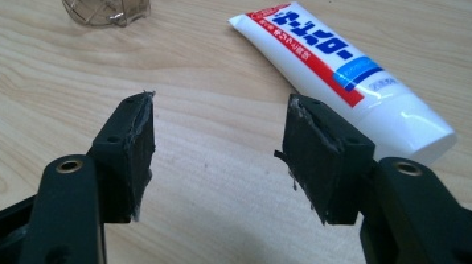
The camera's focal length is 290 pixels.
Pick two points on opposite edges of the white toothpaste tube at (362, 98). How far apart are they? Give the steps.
True size: about 14.4 cm
Edges: (261, 9), (434, 161)
Size in the image = sqrt((434 - 261)^2 + (161 - 9)^2) = 230 px
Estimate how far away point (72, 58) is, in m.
0.220
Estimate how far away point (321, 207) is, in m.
0.078
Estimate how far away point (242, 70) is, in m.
0.204
